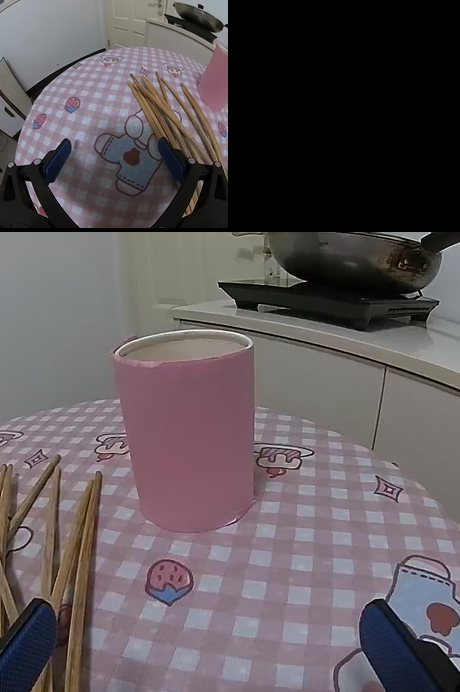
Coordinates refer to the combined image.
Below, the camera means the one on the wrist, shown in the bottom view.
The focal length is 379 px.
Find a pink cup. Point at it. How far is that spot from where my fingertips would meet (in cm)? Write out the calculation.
Where the fingertips would meet: pixel (209, 602), depth ≈ 12.9 cm
Pink cup: pixel (187, 436), depth ≈ 19.8 cm
Forward = object depth − fingertip depth = 19.8 − 12.9 = 6.9 cm
Right of the fingertips ≈ -1.1 cm
Down from the fingertips ≈ -6.9 cm
Distance = √(forward² + right² + down²) = √(6.9² + (-1.1)² + (-6.9)²) = 9.8 cm
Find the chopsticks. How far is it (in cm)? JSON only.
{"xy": [62, 588], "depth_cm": 19.8}
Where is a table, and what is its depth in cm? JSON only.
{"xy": [269, 649], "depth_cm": 16.6}
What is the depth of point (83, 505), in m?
0.254
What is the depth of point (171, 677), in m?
0.157
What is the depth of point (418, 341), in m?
0.418
